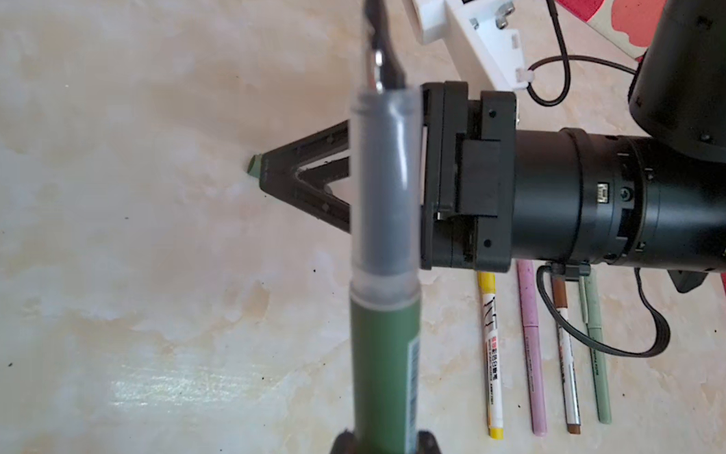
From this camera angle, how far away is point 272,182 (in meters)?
0.193

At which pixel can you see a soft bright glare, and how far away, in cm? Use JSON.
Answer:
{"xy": [161, 386], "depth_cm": 24.4}

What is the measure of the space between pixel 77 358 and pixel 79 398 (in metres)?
0.017

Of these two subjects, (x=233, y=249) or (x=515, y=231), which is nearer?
(x=515, y=231)

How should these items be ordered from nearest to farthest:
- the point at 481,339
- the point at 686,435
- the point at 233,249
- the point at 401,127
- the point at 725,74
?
1. the point at 401,127
2. the point at 725,74
3. the point at 233,249
4. the point at 481,339
5. the point at 686,435

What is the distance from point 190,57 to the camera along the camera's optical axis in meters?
0.293

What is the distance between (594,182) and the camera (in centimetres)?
18.3

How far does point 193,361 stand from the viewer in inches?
10.01

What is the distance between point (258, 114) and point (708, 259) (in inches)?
10.34

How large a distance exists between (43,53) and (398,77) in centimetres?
26.5

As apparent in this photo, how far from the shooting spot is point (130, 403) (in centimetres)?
23.5

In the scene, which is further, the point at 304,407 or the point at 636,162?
the point at 304,407

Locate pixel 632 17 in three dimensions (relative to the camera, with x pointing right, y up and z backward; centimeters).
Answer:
(43.4, 31.6, -69.8)

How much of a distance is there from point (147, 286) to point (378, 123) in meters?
0.225

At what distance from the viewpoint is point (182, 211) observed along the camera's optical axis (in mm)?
269

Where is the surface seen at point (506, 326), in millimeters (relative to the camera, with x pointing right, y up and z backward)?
(124, -78, -397)

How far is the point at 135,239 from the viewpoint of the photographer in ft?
0.826

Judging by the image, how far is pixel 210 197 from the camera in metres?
0.280
